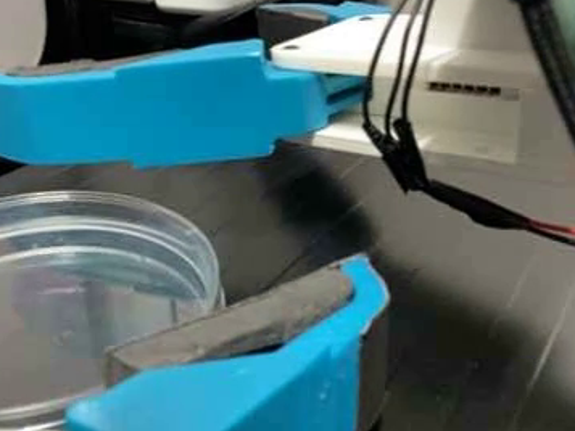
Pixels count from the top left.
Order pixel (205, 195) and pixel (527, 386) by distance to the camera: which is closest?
pixel (527, 386)

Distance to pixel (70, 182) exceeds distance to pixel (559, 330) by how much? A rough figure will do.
about 7 cm

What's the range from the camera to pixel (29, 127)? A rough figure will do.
about 22 cm

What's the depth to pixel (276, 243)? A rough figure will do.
about 24 cm

